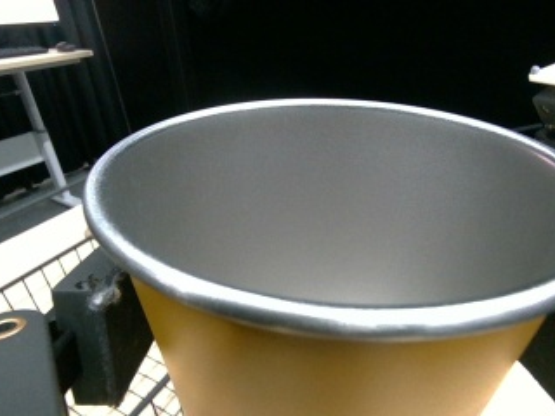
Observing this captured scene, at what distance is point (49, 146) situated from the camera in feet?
6.064

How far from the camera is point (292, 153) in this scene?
13.8cm

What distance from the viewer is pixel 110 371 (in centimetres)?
7.3

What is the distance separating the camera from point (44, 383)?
52mm

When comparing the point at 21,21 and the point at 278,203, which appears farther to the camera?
the point at 21,21

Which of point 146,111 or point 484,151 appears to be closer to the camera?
point 484,151

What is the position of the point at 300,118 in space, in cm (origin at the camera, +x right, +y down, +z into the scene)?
(0.9, -3.3, 14.0)

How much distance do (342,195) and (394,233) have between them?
0.077ft

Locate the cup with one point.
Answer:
(352, 260)

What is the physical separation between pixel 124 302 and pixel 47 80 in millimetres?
2454

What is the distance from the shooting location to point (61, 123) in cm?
220.5

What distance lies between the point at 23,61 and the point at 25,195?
1.065m

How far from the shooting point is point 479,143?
99 millimetres

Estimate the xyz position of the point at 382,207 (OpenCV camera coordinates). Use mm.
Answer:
(36, 0, 130)

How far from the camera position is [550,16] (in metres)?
0.847

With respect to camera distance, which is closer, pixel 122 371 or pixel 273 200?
pixel 122 371

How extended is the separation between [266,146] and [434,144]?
0.183ft

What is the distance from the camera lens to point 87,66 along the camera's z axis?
221.2 cm
